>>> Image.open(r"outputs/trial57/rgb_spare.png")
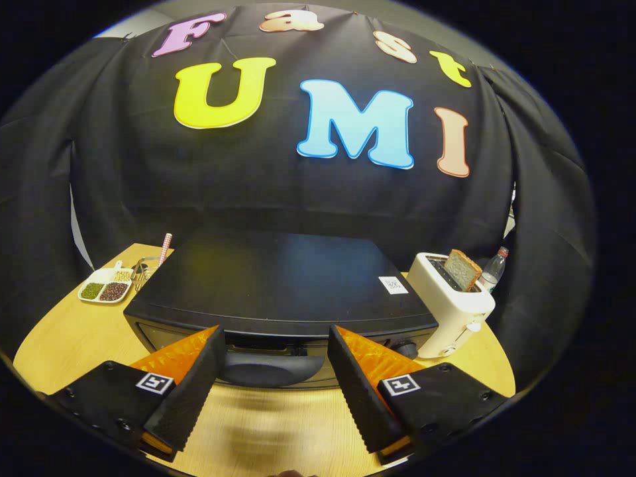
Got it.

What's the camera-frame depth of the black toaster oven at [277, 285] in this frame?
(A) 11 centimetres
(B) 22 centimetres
B
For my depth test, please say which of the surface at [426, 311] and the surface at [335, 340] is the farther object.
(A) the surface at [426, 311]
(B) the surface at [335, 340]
A
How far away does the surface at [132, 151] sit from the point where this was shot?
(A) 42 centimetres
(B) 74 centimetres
A
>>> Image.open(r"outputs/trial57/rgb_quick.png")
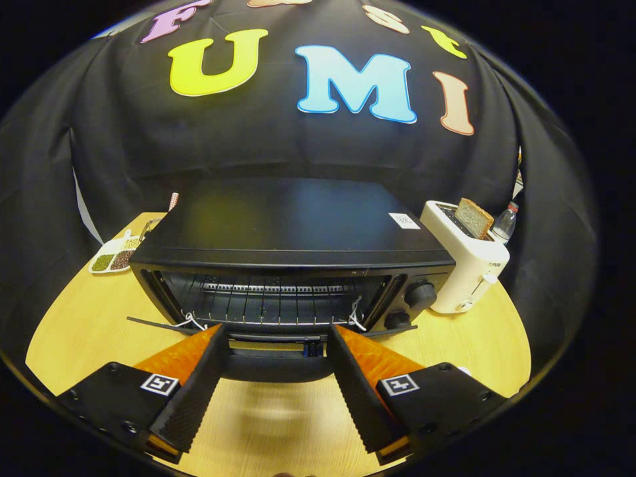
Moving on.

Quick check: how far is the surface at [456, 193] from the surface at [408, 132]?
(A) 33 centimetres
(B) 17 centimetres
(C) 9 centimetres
A
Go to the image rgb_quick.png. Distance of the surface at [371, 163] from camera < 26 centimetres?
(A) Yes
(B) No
B
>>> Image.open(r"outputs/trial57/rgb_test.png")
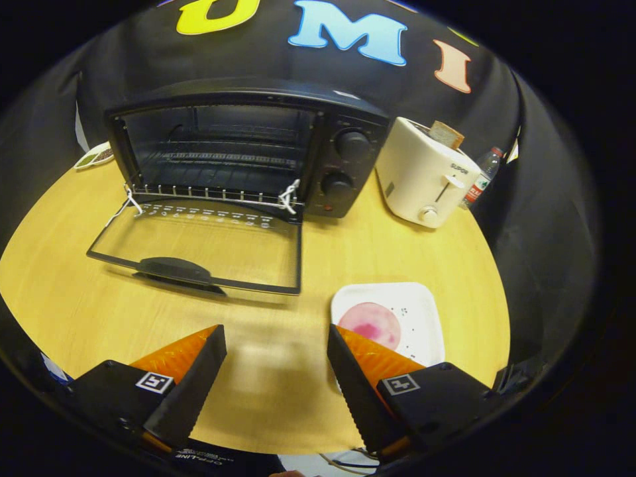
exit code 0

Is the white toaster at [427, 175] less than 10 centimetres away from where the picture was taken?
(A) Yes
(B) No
B
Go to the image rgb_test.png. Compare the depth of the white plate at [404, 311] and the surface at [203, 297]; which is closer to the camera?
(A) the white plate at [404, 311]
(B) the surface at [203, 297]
B
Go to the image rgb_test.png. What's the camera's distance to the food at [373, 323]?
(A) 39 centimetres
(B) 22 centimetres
B
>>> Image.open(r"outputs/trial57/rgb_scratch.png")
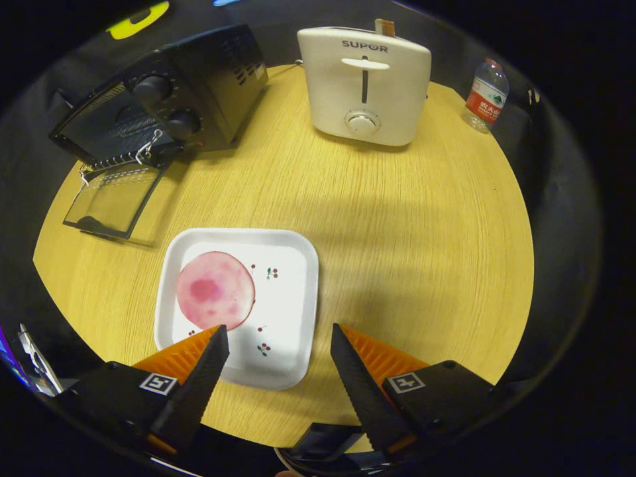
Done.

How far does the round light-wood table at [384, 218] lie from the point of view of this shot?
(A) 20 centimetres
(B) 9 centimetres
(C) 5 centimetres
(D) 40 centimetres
A
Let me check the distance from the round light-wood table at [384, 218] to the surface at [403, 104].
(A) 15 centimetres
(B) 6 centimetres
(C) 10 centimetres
A
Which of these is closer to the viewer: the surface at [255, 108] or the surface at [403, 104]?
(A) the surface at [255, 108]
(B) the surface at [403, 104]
B
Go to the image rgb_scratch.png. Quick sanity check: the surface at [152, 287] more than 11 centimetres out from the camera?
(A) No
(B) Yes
B
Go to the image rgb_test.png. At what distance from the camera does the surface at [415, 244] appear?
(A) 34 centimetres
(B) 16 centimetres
A
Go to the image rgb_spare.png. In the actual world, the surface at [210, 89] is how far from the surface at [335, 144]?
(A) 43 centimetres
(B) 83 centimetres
A
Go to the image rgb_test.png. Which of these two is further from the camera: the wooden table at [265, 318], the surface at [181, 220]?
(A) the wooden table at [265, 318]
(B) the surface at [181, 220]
B
